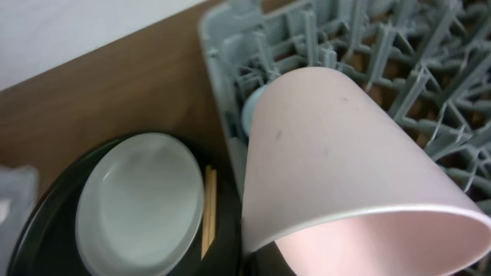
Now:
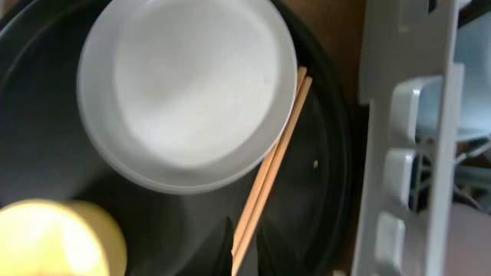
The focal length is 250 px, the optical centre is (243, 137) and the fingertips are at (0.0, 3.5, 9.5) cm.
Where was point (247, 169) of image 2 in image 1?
[189, 244]
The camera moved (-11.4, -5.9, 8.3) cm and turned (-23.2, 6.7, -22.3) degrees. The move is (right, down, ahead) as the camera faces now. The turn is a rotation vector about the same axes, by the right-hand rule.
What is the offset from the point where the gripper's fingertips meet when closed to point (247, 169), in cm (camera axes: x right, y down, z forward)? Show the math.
In image 1: (189, 244)
Lens distortion: small
Without the rotation = (189, 244) rotated by (23.2, -6.7, 22.3) degrees = (146, 108)
Shift in x = 146 - 247 = -101 px
Pixels from centre = 146 - 243 = -97 px
Depth = (focal length * move right - pixels from centre * move ahead) / shift = (250 * (-11.4) - (-97) * 8.3) / (-101) = (-2850 - (-805.1)) / (-101) = -2044.9 / (-101) = 20.2 cm
Right of the camera = (x - centre x) * depth / focal length = (247 - 243) * 20.2 / 250 = 0.3 cm
Down from the camera = (y - centre y) * depth / focal length = (169 - 137) * 20.2 / 250 = 2.6 cm
From the fingertips = (right, down, depth) - fingertips = (0.3, 2.6, 20.2) - (0.0, 3.5, 9.5) = (0.3, -0.9, 10.7) cm
If I closed now, would that point be between the fingertips? no
